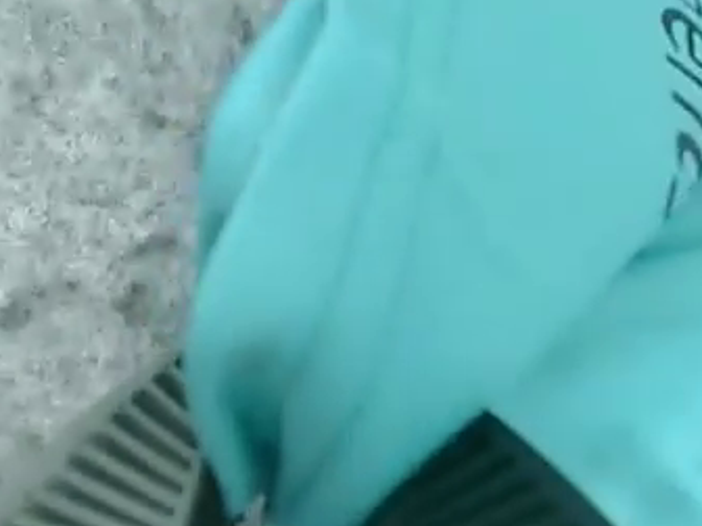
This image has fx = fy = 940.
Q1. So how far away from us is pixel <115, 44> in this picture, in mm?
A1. Its depth is about 181 millimeters.

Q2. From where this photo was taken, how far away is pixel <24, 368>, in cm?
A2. Approximately 21.0 centimeters.

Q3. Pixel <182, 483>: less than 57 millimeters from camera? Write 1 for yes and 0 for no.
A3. 0

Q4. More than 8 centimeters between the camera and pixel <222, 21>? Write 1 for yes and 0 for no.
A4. 1

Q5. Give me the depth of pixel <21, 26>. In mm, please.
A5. The camera is 179 millimeters from pixel <21, 26>.

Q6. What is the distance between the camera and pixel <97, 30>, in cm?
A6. It's 18.0 centimeters away.

